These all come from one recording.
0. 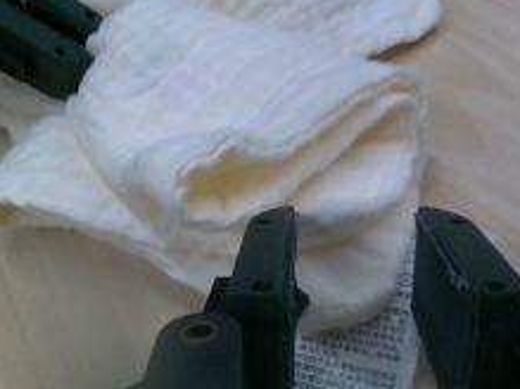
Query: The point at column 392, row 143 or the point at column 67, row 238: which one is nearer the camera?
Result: the point at column 392, row 143
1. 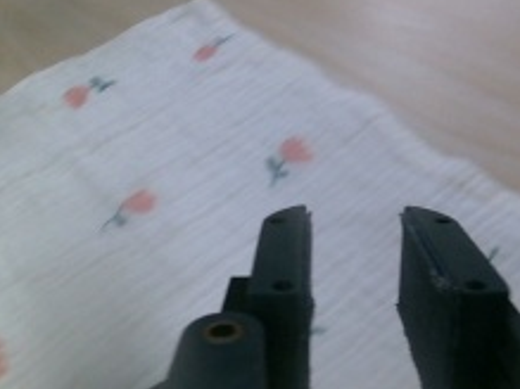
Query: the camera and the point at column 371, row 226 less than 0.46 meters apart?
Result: yes
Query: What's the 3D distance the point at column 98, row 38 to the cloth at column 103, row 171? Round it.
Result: around 0.12 meters
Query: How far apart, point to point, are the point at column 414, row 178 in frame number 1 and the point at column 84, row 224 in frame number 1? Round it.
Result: around 0.15 meters
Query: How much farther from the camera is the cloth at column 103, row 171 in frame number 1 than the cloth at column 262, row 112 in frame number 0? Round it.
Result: 0.14 meters
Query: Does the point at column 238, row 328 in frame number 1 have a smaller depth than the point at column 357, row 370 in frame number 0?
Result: yes
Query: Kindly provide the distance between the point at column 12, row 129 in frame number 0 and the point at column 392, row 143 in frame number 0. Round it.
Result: around 0.14 meters
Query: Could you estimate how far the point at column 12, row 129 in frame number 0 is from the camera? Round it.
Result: around 0.20 meters
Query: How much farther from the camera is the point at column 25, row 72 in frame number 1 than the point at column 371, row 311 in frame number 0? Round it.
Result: 0.23 meters
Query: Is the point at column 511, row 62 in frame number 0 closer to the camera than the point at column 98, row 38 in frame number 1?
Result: yes
